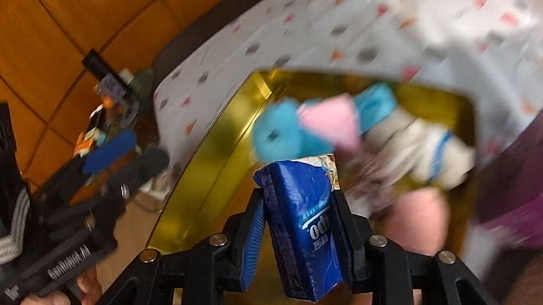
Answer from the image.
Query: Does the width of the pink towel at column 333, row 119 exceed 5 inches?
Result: Nope
